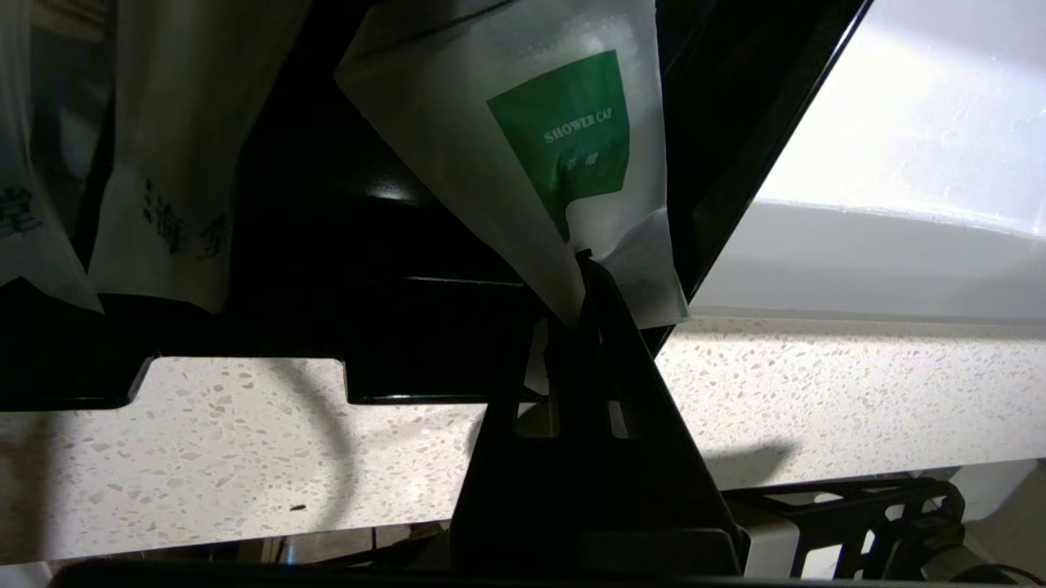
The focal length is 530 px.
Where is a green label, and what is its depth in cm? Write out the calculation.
Location: (560, 115)
Edges: (547, 71), (614, 191)
Span in pixels = sqrt((614 - 547)**2 + (191 - 71)**2) = 137 px
True span ~ 3.0 cm
Distance = focal length * true span / span in pixels = 530 * 3.0 / 137 = 11.6 cm
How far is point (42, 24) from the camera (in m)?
0.094
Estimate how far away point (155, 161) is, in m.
0.099
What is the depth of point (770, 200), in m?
0.345
